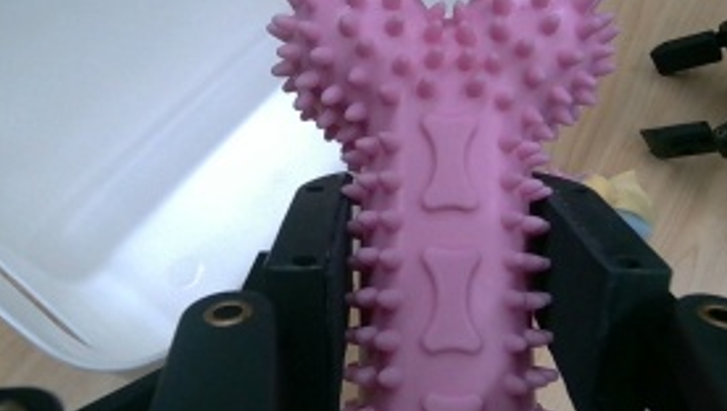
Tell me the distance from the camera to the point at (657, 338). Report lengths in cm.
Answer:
Approximately 7.2 cm.
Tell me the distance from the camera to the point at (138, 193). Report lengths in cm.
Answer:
Approximately 34.5 cm.
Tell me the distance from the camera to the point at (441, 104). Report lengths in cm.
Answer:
Approximately 8.9 cm.
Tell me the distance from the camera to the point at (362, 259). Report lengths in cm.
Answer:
Approximately 8.4 cm.
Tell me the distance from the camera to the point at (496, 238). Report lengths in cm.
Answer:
Approximately 8.5 cm.
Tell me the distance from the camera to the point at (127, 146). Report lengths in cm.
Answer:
Approximately 35.0 cm.
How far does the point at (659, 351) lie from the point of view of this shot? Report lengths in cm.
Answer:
Approximately 7.2 cm.
